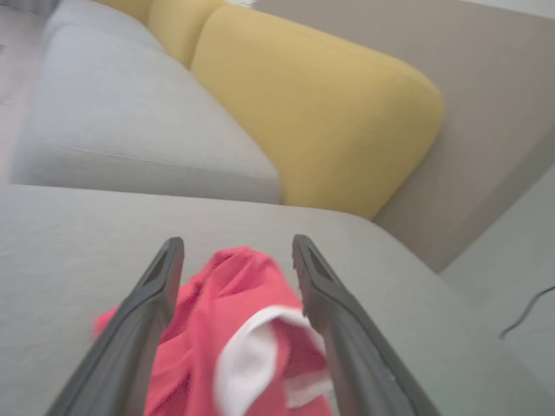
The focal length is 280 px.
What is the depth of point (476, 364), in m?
0.354
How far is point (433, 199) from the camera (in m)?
0.752
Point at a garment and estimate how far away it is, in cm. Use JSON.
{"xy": [240, 361], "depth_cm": 13.5}
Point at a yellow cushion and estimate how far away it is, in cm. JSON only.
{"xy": [337, 108], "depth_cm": 66.7}
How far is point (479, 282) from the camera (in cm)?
80.9
